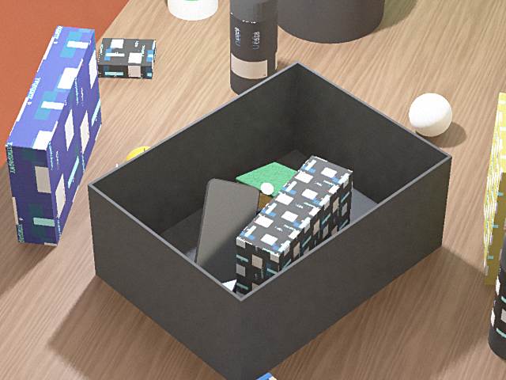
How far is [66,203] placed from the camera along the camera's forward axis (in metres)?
2.241

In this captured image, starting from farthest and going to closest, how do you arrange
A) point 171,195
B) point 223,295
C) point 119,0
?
point 119,0 → point 171,195 → point 223,295

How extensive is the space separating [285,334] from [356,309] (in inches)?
5.81

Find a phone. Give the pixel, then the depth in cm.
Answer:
[224,226], 211.3 cm

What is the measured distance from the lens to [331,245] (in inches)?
78.23

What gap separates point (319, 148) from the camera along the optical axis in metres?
2.321

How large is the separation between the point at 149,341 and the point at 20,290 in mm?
210

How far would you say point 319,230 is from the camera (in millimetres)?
2053

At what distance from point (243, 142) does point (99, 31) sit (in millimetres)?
1472

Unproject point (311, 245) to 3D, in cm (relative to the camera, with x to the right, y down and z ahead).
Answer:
(7.9, 7.3, 204.7)

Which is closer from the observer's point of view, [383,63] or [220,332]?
[220,332]

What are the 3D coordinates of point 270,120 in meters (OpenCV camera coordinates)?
(0.027, -0.103, 2.283)

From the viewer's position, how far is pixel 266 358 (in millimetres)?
2013

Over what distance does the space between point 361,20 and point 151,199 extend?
593mm

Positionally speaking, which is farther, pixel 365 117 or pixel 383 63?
pixel 383 63

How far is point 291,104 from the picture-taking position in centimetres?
230.0

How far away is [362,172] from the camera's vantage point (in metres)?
2.267

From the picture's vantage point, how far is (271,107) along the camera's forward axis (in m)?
2.267
